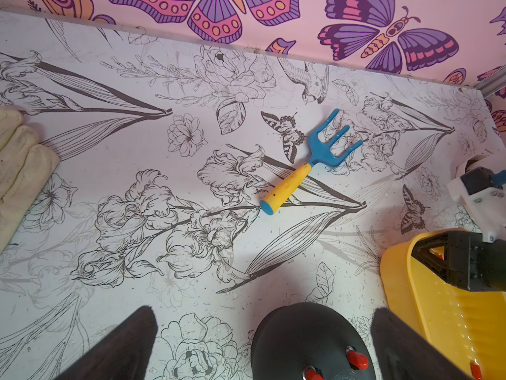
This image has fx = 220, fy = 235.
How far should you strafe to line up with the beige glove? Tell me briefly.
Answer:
Estimate: 0.283 meters to the left.
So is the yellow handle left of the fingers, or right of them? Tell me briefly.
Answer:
Right!
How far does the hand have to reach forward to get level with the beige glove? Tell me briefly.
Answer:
Approx. 0.167 meters.
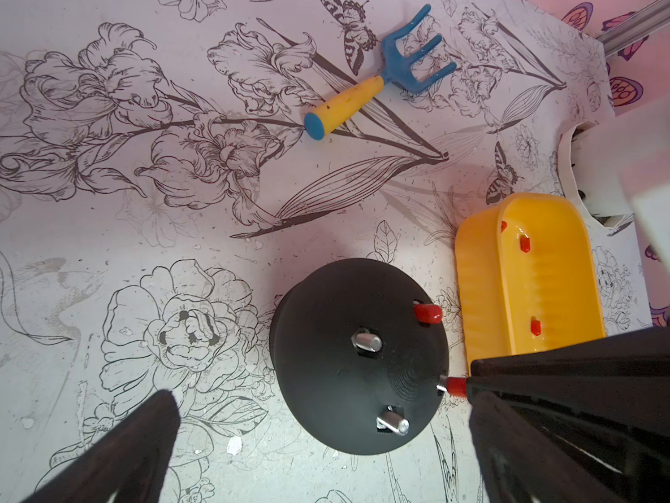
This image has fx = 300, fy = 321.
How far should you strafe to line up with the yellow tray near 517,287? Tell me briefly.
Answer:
Estimate: 0.249 meters to the right.
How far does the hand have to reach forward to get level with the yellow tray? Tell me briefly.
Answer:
Approx. 0.258 meters.
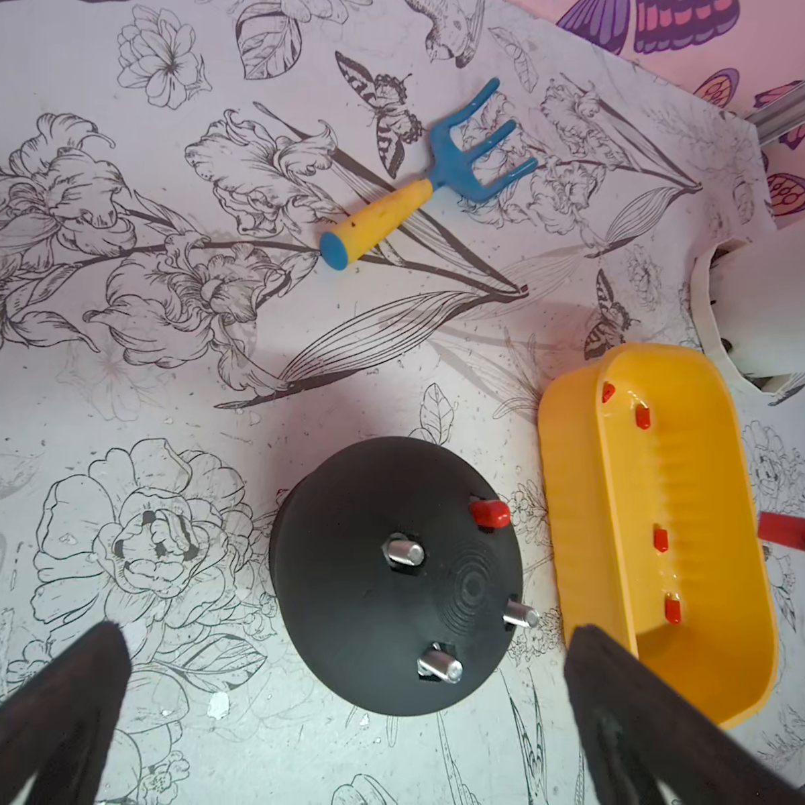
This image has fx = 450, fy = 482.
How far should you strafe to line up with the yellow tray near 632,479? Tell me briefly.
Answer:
Estimate: 0.251 meters to the right.
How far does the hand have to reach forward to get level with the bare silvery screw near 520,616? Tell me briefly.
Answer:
Approx. 0.062 meters.
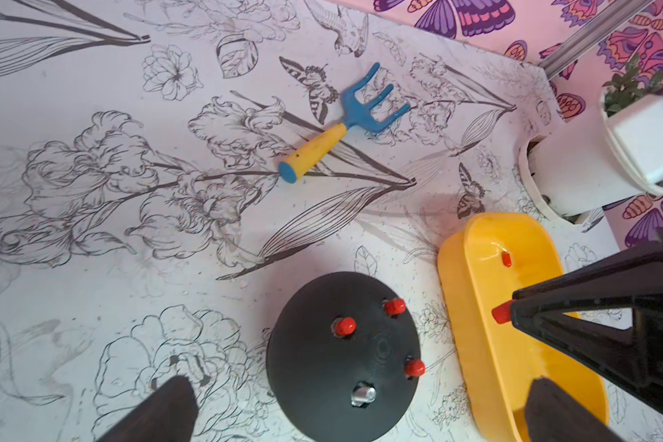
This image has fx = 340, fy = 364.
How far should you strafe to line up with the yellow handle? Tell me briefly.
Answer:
Estimate: 0.069 meters to the left.
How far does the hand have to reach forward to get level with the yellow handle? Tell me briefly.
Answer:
Approx. 0.273 meters.
